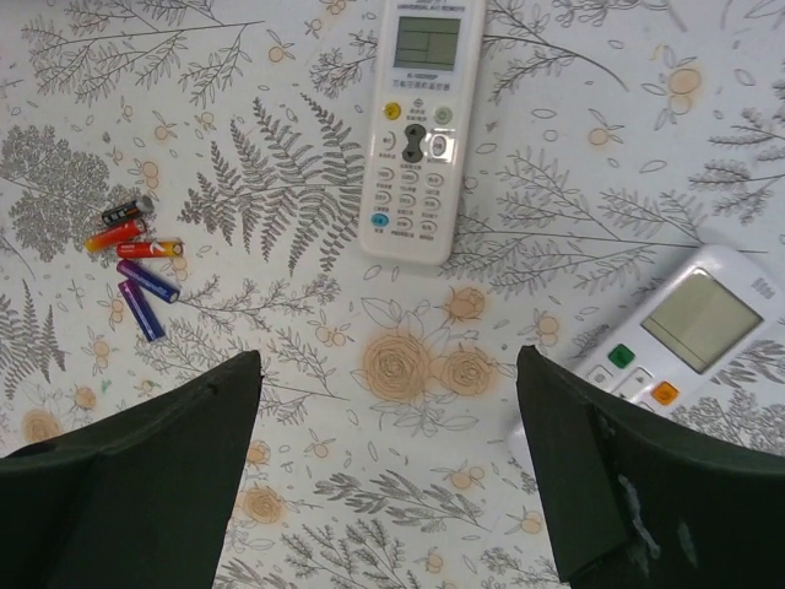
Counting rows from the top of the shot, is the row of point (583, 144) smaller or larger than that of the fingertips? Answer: Smaller.
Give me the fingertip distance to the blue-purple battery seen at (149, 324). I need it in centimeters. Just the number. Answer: 22.8
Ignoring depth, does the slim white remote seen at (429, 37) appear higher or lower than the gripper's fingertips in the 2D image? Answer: Higher.
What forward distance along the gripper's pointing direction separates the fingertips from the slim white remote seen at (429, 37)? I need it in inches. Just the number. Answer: 6.1
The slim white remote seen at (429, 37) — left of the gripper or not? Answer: No.
